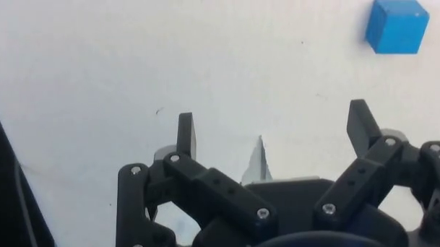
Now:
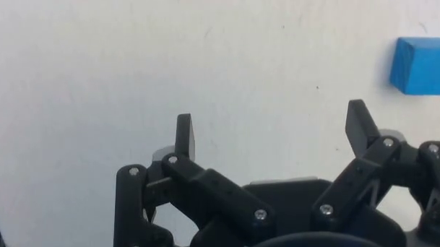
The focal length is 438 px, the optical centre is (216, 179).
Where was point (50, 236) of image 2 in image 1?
[61, 158]
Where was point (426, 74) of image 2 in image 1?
[395, 37]
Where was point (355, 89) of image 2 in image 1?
[335, 41]
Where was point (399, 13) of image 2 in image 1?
out of view
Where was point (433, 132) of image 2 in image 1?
[398, 80]
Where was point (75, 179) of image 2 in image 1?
[83, 111]
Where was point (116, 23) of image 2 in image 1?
out of view
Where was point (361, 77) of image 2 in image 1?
[340, 32]
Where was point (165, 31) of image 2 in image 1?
out of view
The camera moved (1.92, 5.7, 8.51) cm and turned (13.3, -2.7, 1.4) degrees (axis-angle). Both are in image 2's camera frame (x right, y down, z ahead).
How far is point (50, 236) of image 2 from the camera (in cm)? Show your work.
In image 1: (61, 158)
Lens distortion: small
Corrected for the turn = (61, 158) rotated by (-13.3, 2.7, -1.4) degrees = (82, 264)
Parallax in x = 82 − 50 = 32 px
Pixels from centre = 82 − 216 = -134 px
Depth = (focal length × move right − pixels from centre × move ahead) / parallax = (438 × 1.92 − (-134) × 8.51) / 32 = (840.96 − (-1140.34)) / 32 = 1981.3 / 32 = 61.9 cm
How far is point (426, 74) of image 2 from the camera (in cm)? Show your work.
In image 1: (395, 37)
Lens distortion: small
Corrected for the turn = (395, 37) rotated by (-13.3, 2.7, -1.4) degrees = (408, 137)
Parallax in y = 137 − 74 = 63 px
Pixels from centre = 137 − 179 = -42 px
Depth = (focal length × move down − pixels from centre × move ahead) / parallax = (438 × 5.7 − (-42) × 8.51) / 63 = (2496.6 − (-357.42)) / 63 = 2854.02 / 63 = 45.3 cm
